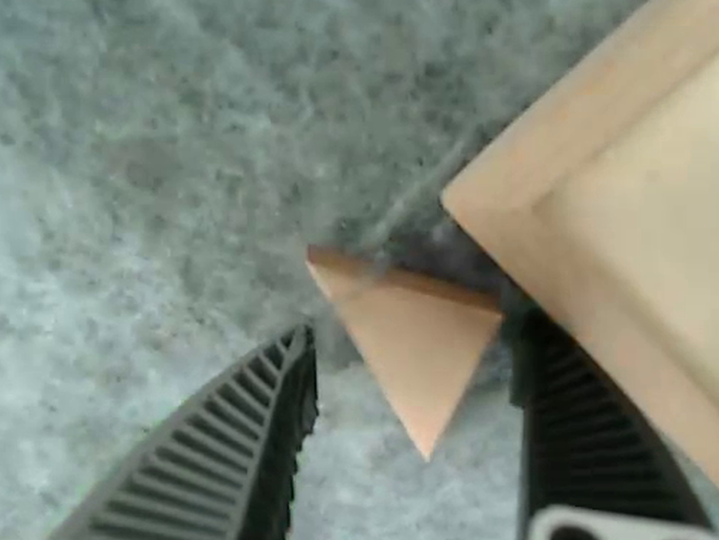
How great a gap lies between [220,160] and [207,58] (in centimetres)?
1.6

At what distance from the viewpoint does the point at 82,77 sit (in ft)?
0.33

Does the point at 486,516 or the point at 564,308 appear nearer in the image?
the point at 564,308

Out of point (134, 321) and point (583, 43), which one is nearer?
point (583, 43)

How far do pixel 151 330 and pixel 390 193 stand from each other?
51mm

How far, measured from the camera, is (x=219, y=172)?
10.7 cm

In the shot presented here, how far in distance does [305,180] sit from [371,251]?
1.7 cm

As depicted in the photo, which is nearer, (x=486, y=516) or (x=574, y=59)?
(x=574, y=59)

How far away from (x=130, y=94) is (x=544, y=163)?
2.58 inches

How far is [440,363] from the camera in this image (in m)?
0.12

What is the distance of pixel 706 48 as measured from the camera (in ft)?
0.31

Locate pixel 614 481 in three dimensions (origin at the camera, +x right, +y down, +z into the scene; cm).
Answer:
(3.3, 2.8, 8.5)

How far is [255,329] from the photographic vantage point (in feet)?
0.40

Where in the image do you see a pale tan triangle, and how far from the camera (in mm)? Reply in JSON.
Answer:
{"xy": [407, 321], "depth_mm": 117}

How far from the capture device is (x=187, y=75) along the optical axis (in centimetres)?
10.0

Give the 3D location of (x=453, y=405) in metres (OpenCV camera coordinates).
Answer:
(0.018, 0.026, 0.125)

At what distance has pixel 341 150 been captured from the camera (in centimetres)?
10.4

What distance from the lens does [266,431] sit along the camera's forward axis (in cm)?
9.7
